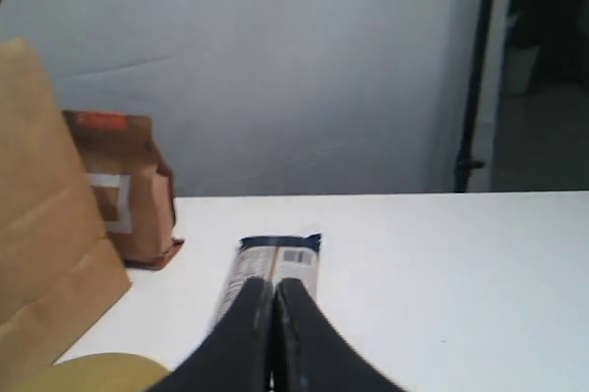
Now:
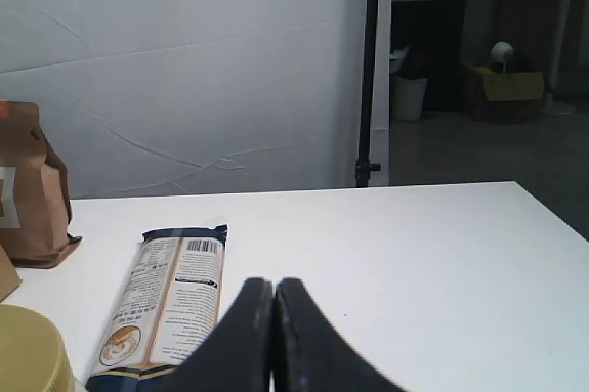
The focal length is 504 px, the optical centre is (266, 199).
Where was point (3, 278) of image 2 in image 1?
[116, 283]
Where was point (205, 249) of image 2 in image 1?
[300, 260]
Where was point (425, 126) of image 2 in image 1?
[535, 100]
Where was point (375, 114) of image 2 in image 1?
[482, 106]
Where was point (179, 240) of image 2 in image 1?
[275, 249]
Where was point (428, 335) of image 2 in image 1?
[537, 374]
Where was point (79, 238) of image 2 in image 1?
[182, 241]
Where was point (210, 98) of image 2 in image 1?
[306, 92]
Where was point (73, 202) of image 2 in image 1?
[177, 202]
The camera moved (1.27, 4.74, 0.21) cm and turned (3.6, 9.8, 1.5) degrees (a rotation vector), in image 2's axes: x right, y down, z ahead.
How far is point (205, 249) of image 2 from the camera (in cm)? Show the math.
Match in image 1: (300, 260)
Lens distortion: small
Corrected for the turn = (300, 260) rotated by (-3.6, -9.8, -1.5) degrees = (215, 293)
Parallax in y = 293 - 249 = 44 px
Pixels from centre = 293 - 199 = 94 px
Depth = (focal length · move down - pixels from centre · move ahead) / parallax = (504 · 4.74 - 94 · 0.21) / 44 = (2388.96 - 19.74) / 44 = 2369.22 / 44 = 53.8 cm
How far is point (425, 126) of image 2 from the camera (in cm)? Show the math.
Match in image 1: (535, 100)
Lens distortion: small
Corrected for the turn = (535, 100) rotated by (-3.6, -9.8, -1.5) degrees = (429, 133)
Parallax in y = 133 - 126 = 7 px, too small to triangulate
Depth by eye ≈ 311.4 cm
